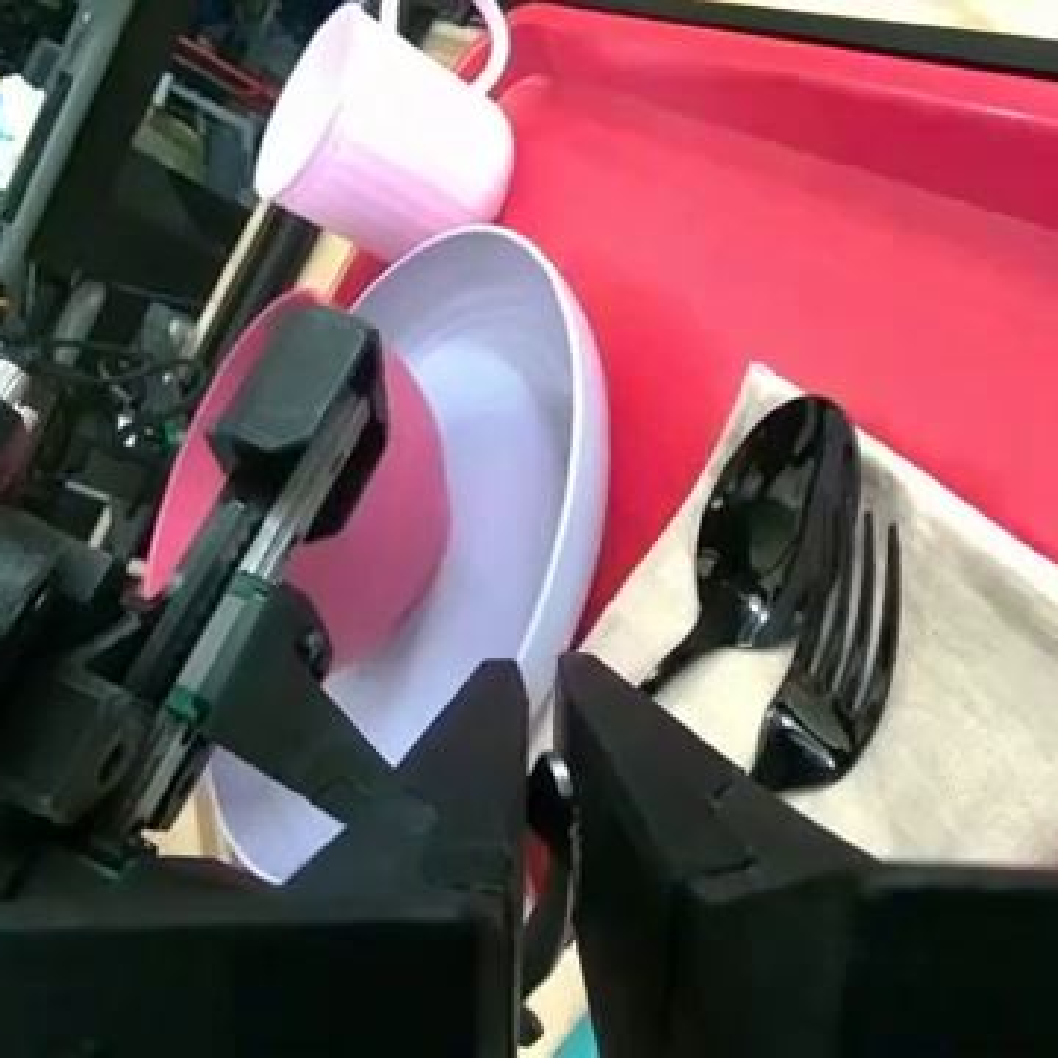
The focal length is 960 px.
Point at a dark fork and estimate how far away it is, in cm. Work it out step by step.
Position in the image: (830, 700)
Opposite edges: (798, 643), (889, 678)
Apparent span = √((889 - 798)² + (678 - 643)²) = 97 px
True span ≈ 2.2 cm
Distance = focal length × true span / apparent span = 960 × 2.2 / 97 = 21.8 cm
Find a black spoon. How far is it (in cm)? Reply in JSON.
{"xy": [792, 471], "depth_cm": 21.3}
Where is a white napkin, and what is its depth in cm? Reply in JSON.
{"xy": [1053, 703], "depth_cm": 17.1}
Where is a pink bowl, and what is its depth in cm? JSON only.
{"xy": [360, 571], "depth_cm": 30.2}
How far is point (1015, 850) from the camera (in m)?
0.169
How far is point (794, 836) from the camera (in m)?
0.064
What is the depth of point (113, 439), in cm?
69.5
